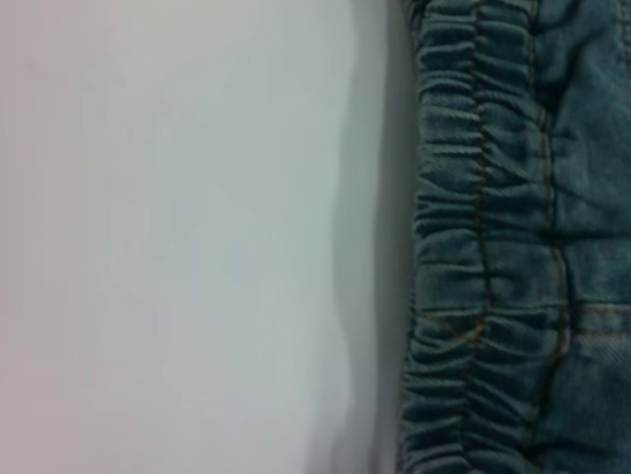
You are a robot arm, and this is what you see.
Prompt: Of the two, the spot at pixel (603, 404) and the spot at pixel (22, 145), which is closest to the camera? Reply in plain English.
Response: The closer one is the spot at pixel (22, 145).

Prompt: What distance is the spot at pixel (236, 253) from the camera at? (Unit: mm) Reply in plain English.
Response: About 194 mm.

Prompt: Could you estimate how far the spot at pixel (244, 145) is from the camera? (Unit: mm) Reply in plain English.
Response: Depth: 200 mm.

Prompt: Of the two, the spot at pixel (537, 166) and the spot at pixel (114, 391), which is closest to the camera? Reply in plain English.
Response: Pretty sure it's the spot at pixel (114, 391).

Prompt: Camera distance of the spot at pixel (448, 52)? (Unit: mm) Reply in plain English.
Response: The camera is 226 mm from the spot at pixel (448, 52).

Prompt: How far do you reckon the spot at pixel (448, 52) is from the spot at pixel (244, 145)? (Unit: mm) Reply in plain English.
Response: My estimate is 76 mm.

